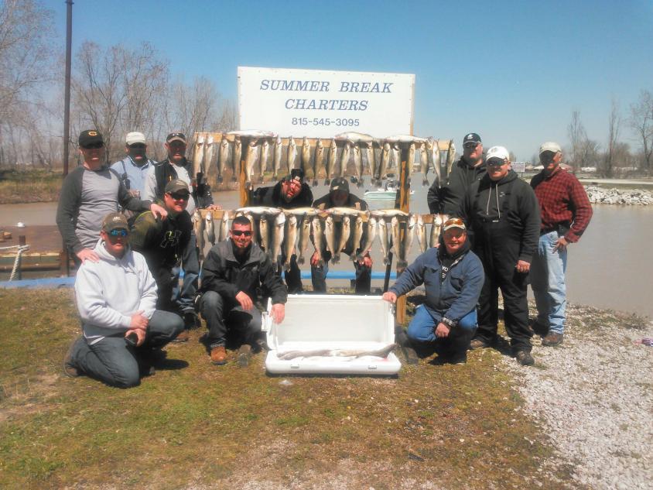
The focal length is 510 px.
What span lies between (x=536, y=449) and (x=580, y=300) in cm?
570

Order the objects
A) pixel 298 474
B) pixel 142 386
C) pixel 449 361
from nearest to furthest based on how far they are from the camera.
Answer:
1. pixel 298 474
2. pixel 142 386
3. pixel 449 361

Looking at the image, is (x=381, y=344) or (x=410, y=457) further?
(x=381, y=344)

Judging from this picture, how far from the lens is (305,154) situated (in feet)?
17.5

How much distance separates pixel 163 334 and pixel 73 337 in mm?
1642

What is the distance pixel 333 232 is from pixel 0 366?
3290 mm

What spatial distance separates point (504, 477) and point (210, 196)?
434 centimetres

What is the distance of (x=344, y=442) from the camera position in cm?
329

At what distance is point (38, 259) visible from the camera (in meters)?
10.4

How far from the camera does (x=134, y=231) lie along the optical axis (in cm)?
468

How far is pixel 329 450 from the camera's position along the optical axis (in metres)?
3.20

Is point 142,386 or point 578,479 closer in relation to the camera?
point 578,479

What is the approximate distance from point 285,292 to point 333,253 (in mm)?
913

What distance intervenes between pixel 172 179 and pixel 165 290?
117cm

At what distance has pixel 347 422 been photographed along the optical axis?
3.55m

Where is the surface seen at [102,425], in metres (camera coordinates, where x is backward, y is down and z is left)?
(-3.41, 1.21, 1.51)

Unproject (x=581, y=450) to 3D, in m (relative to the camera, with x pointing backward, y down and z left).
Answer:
(-3.31, 1.34, -1.66)

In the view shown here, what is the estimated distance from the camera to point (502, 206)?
15.6 ft

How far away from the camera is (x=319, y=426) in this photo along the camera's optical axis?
3.49 metres

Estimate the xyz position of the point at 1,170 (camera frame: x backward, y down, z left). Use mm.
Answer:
(-38688, -5660, 24791)

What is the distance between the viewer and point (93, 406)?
368cm

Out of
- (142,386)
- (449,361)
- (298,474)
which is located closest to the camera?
(298,474)

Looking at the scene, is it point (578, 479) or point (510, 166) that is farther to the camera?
point (510, 166)
